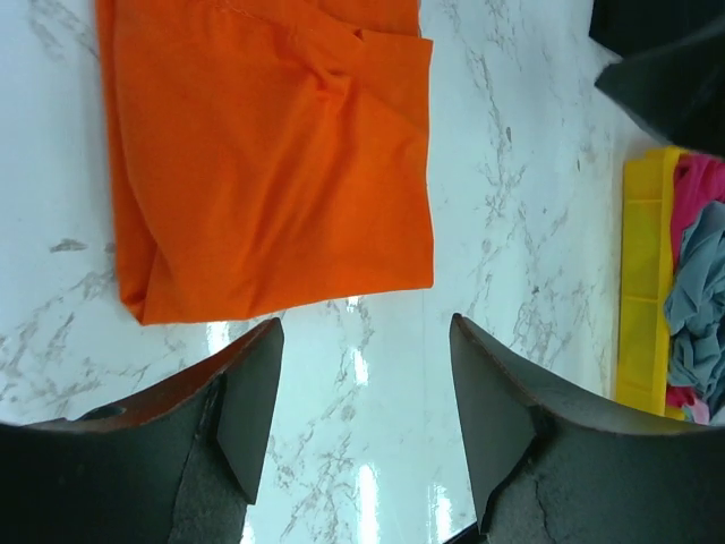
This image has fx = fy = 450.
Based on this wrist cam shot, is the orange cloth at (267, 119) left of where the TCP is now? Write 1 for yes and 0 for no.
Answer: 1
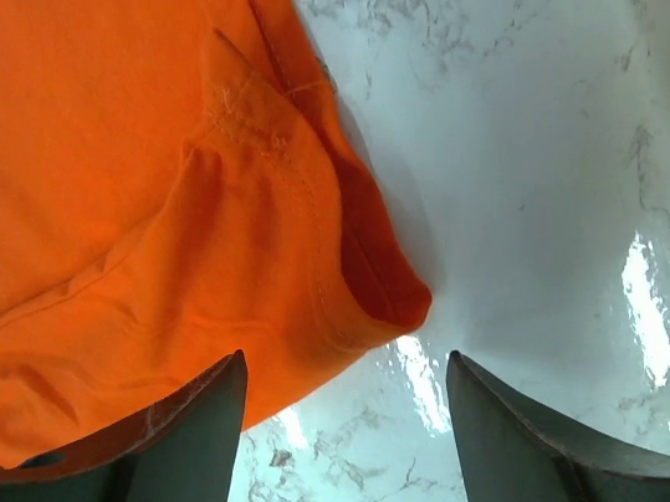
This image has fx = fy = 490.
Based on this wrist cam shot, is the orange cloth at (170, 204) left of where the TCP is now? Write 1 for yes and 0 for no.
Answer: 1
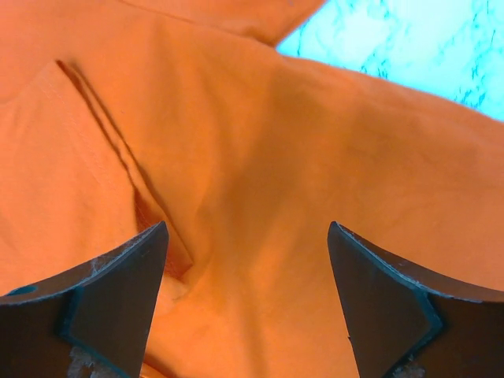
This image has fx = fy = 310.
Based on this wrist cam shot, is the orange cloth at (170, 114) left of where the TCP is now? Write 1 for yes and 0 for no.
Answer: 1
